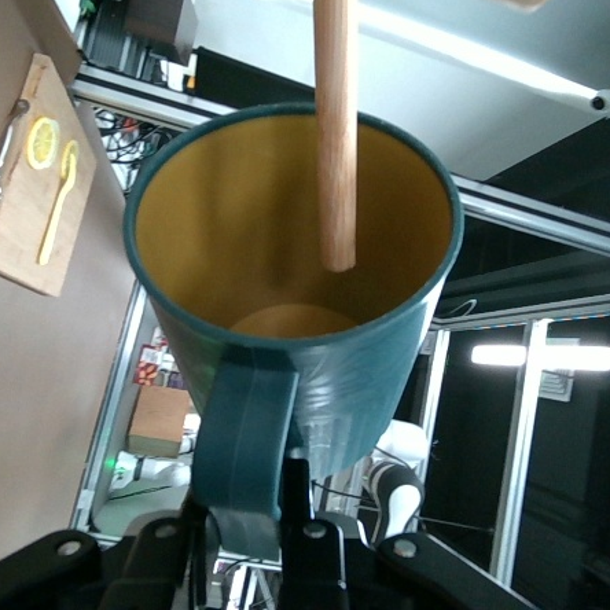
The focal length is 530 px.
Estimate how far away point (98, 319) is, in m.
1.378
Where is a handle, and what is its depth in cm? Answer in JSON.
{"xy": [331, 173], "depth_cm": 13.6}
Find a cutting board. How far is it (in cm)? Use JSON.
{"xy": [11, 231], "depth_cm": 59.5}
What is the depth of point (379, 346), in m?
0.114
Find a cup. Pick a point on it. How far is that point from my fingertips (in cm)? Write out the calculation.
Where the fingertips would meet: pixel (252, 487), depth ~ 16.4 cm
Cup: pixel (296, 352), depth ~ 10.8 cm
Ahead = object depth - fingertip depth = 10.8 - 16.4 = -5.6 cm
Right of the fingertips ~ 1.2 cm
Down from the fingertips ~ -4.9 cm
Straight-line distance = sqrt(ahead**2 + right**2 + down**2) = sqrt((-5.6)**2 + 1.2**2 + (-4.9)**2) = 7.5 cm
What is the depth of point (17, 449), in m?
0.898
